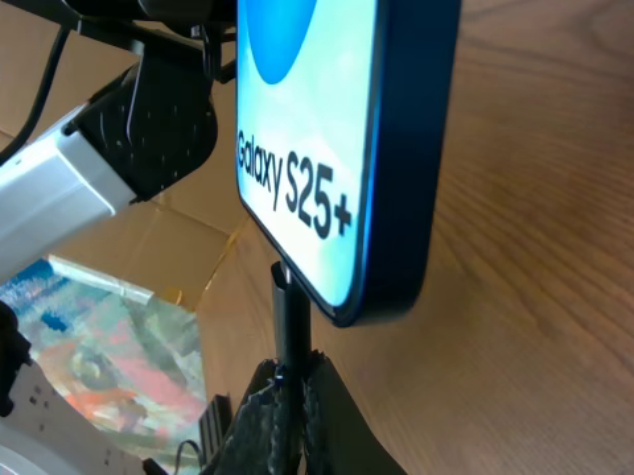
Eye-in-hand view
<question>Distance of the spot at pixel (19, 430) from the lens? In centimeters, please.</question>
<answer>31.3 cm.</answer>
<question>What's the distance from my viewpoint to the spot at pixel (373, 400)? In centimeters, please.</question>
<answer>42.8 cm.</answer>
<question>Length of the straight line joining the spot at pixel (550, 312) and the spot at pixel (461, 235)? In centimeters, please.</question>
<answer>12.0 cm.</answer>
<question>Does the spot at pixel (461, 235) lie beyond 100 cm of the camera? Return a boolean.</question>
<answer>False</answer>
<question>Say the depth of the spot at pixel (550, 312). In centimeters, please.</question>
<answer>32.5 cm.</answer>
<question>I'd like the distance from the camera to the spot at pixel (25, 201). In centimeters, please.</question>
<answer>21.8 cm.</answer>
